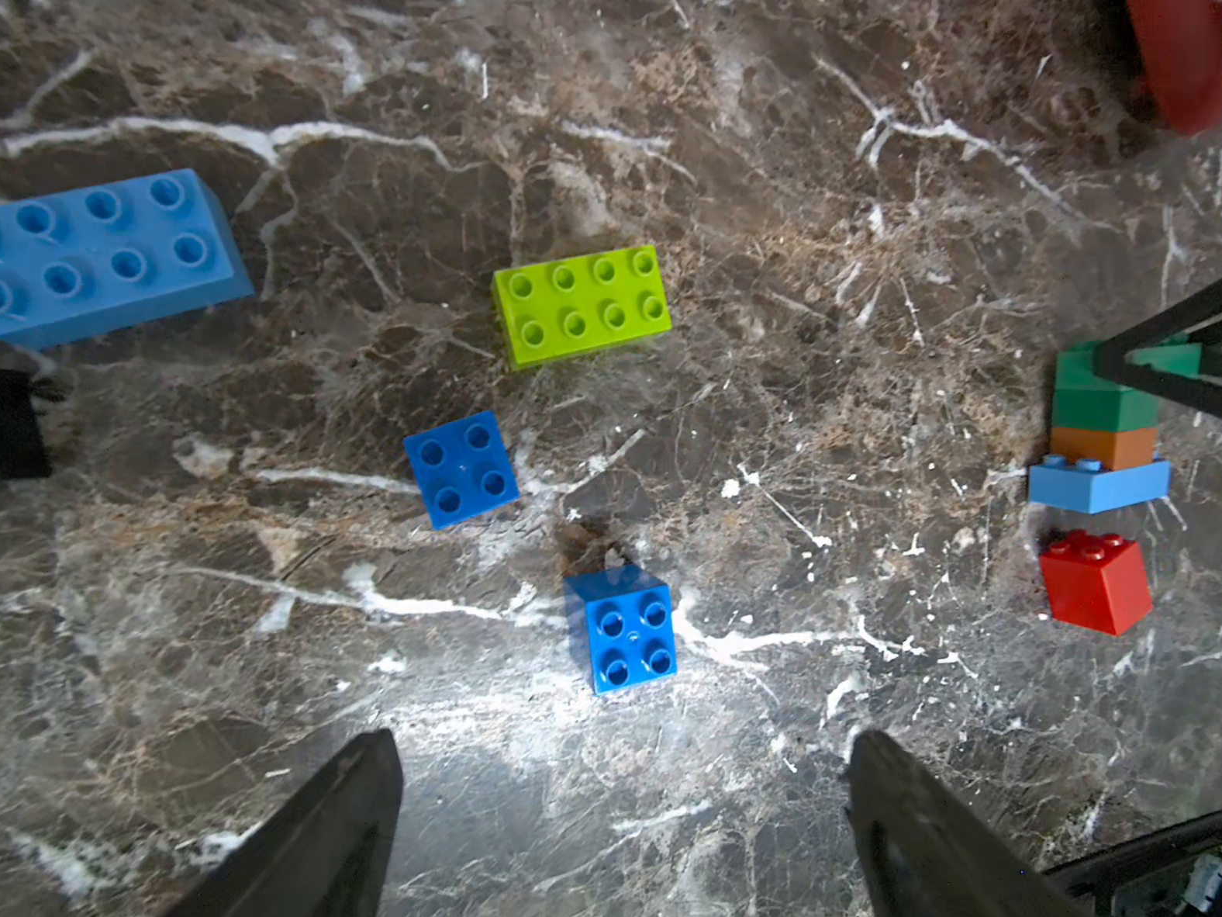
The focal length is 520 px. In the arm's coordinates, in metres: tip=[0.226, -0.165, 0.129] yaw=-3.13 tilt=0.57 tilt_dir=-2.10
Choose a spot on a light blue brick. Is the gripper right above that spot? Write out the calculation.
Light blue brick: at (79, 263)
Going straight down, the gripper lands at: (524, 602)
Gap right in the image ~ -0.131 m
Gap up in the image ~ 0.106 m
Image right, in the arm's axes = (cos(yaw), sin(yaw)) = (cos(-3.13), sin(-3.13)) = (-1.000, -0.012)
Image up, in the arm's axes = (-sin(yaw), cos(yaw)) = (0.012, -1.000)
Move = gap right * image right + gap up * image up = -0.131 * (-1.000, -0.012) + 0.106 * (0.012, -1.000) = (0.132, -0.104) m
New position = tip + move = (0.226, -0.165) + (0.132, -0.104) = (0.358, -0.269) m
Distance to move = sqrt(0.132**2 + (-0.104)**2) = 0.168 m
Lined up (within 0.02 m)? 0.168 >= 0.02, so no
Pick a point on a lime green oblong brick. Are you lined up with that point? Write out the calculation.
Lime green oblong brick: at (575, 305)
Going straight down, the gripper lands at: (524, 602)
Gap right in the image ~ 0.015 m
Gap up in the image ~ 0.107 m
Image right, in the arm's axes = (cos(yaw), sin(yaw)) = (cos(-3.13), sin(-3.13)) = (-1.000, -0.012)
Image up, in the arm's axes = (-sin(yaw), cos(yaw)) = (0.012, -1.000)
Move = gap right * image right + gap up * image up = 0.015 * (-1.000, -0.012) + 0.107 * (0.012, -1.000) = (-0.014, -0.107) m
New position = tip + move = (0.226, -0.165) + (-0.014, -0.107) = (0.212, -0.272) m
Distance to move = sqrt((-0.014)**2 + (-0.107)**2) = 0.108 m
Lined up (within 0.02 m)? 0.108 >= 0.02, so no
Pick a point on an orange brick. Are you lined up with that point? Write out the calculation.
Orange brick: at (1123, 451)
Going straight down, the gripper lands at: (524, 602)
Gap right in the image ~ 0.312 m
Gap up in the image ~ 0.058 m
Image right, in the arm's axes = (cos(yaw), sin(yaw)) = (cos(-3.13), sin(-3.13)) = (-1.000, -0.012)
Image up, in the arm's axes = (-sin(yaw), cos(yaw)) = (0.012, -1.000)
Move = gap right * image right + gap up * image up = 0.312 * (-1.000, -0.012) + 0.058 * (0.012, -1.000) = (-0.311, -0.062) m
New position = tip + move = (0.226, -0.165) + (-0.311, -0.062) = (-0.085, -0.227) m
Distance to move = sqrt((-0.311)**2 + (-0.062)**2) = 0.317 m
Lined up (within 0.02 m)? 0.317 >= 0.02, so no
